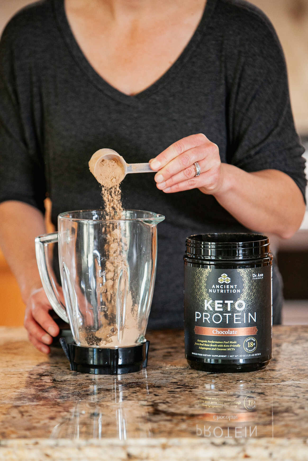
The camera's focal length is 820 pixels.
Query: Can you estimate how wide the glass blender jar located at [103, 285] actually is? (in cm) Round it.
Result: 14 centimeters.
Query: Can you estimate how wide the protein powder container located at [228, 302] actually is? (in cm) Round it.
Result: 11 centimeters.
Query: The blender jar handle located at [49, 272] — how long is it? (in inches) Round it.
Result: 5 inches.
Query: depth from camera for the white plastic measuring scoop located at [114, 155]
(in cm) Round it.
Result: 114 centimeters.
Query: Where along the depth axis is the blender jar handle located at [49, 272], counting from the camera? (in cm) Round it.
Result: 112 centimeters.
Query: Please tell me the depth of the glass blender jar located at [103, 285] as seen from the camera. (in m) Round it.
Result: 1.08 meters.
